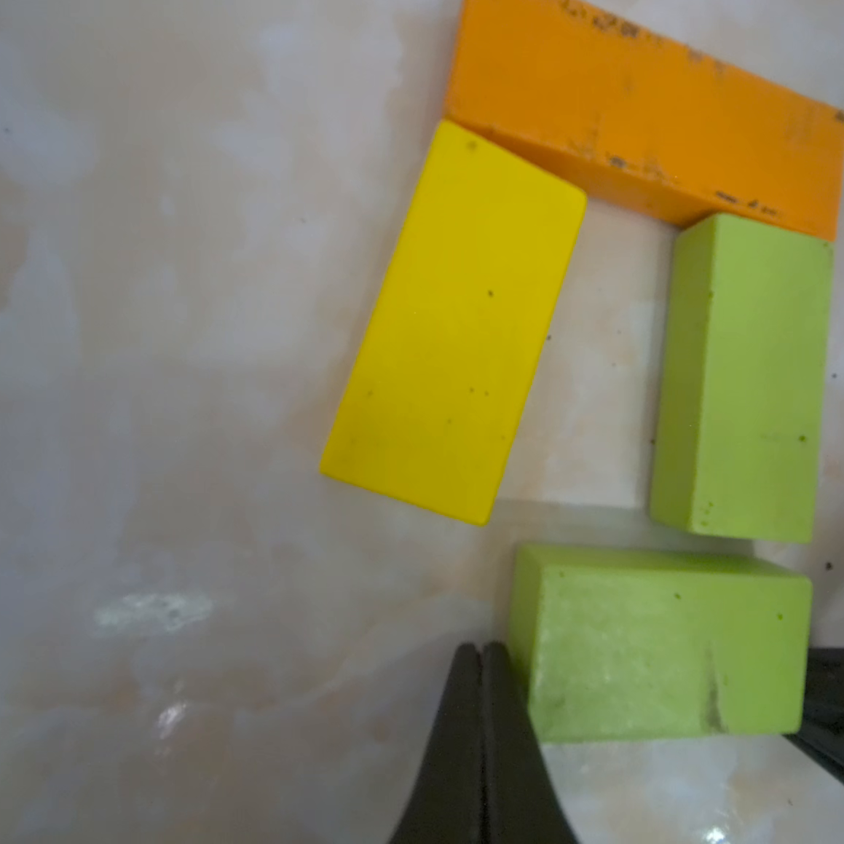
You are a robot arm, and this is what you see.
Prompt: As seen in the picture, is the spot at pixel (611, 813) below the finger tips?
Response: Yes

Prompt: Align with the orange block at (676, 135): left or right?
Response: Right

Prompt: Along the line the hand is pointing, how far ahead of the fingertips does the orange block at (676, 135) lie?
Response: About 0.044 metres

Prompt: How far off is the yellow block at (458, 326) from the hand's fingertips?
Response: About 0.063 metres

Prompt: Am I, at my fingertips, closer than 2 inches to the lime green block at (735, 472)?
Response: No

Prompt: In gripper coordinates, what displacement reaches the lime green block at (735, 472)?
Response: Right 0.049 metres, up 0.032 metres, forward 0.017 metres

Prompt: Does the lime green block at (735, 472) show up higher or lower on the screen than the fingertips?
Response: Higher

